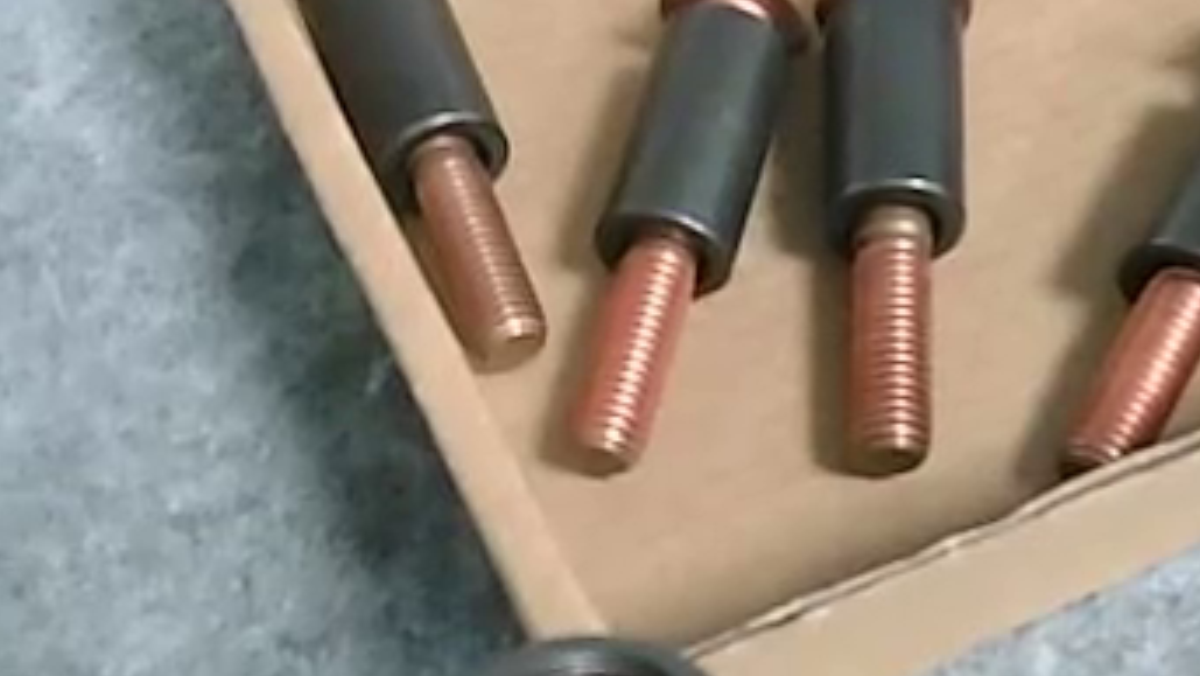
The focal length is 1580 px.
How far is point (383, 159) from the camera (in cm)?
19.1
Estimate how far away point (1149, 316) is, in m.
0.17
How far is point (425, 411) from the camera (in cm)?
14.6
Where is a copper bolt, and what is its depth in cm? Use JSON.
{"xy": [652, 285], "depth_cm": 18.2}
